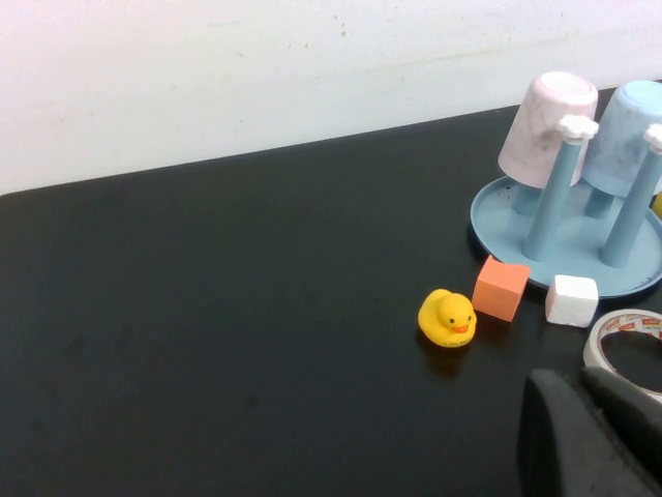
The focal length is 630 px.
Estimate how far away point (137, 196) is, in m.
0.665
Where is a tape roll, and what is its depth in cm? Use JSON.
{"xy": [626, 320], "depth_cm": 55.0}
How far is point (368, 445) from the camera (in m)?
0.446
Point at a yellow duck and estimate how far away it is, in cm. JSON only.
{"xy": [447, 316], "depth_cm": 50.9}
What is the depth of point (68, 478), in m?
0.415
